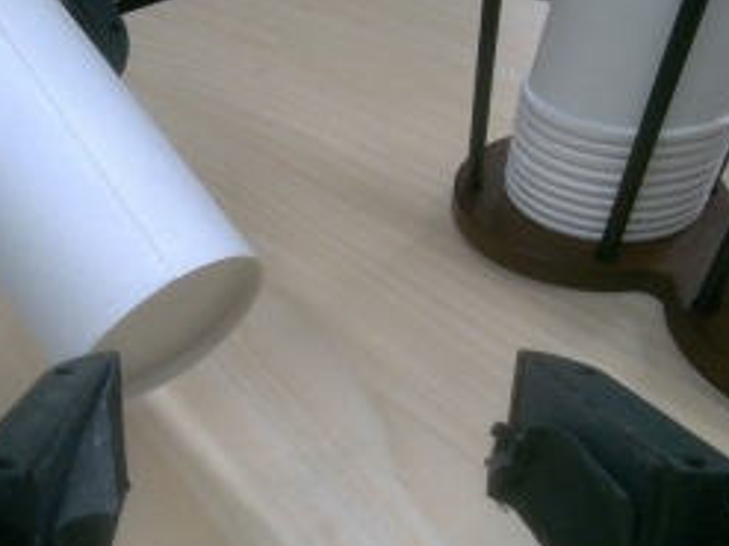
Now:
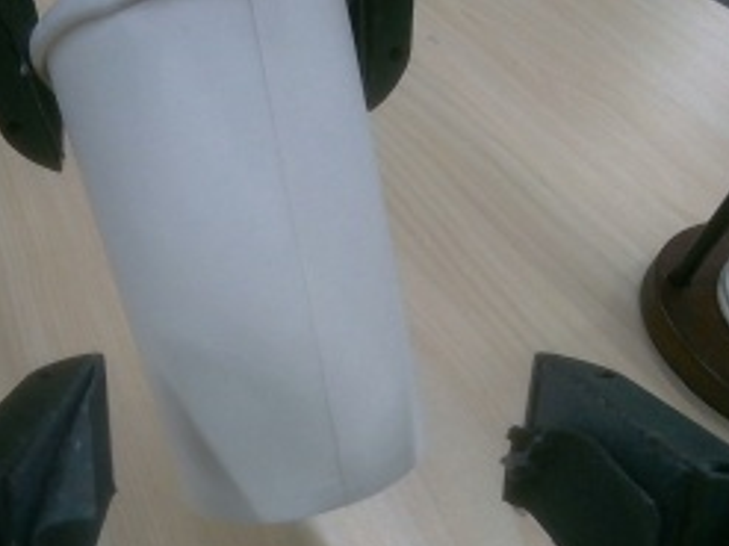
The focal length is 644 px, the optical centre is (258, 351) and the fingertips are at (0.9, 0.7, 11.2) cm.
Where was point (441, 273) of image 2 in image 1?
[284, 234]
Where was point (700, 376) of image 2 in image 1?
[505, 253]
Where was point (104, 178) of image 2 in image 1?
out of view
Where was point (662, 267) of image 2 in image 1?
[460, 182]
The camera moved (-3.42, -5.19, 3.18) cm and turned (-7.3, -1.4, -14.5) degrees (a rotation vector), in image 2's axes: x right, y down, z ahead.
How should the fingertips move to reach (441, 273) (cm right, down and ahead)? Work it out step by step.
In image 1: (284, 234)
Lens distortion: small
Corrected for the turn = (284, 234) rotated by (7.3, 1.4, 14.5) degrees = (341, 160)
Disparity in y = 160 - 273 = -113 px
Pixels from centre = 160 - 351 = -191 px
Depth = (focal length * move down - pixels from centre * move ahead) / disparity = (644 * (-5.19) - (-191) * 3.18) / (-113) = (-3342.36 - (-607.38)) / (-113) = -2734.98 / (-113) = 24.2 cm
Right of the camera = (x - centre x) * depth / focal length = (441 - 258) * 24.2 / 644 = 6.9 cm
Down from the camera = (y - centre y) * depth / focal length = (273 - 351) * 24.2 / 644 = -2.9 cm
From the fingertips = (right, down, depth) - fingertips = (6.9, -2.9, 24.2) - (0.9, 0.7, 11.2) = (6.0, -3.6, 13.0) cm
Is that point where the fingertips would close? no
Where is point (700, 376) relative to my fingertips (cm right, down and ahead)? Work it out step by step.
In image 1: (505, 253)
Lens distortion: small
Corrected for the turn = (505, 253) rotated by (7.3, 1.4, 14.5) degrees = (556, 236)
Disparity in x = 556 - 700 = -144 px
Pixels from centre = 556 - 258 = 298 px
Depth = (focal length * move right - pixels from centre * move ahead) / disparity = (644 * (-3.42) - 298 * 3.18) / (-144) = (-2202.48 - 947.64) / (-144) = -3150.12 / (-144) = 21.9 cm
Right of the camera ≈ 15.2 cm
Down from the camera ≈ 0.9 cm
From the fingertips = (right, down, depth) - fingertips = (15.2, 0.9, 21.9) - (0.9, 0.7, 11.2) = (14.3, 0.2, 10.7) cm
Is that point where the fingertips would close? no
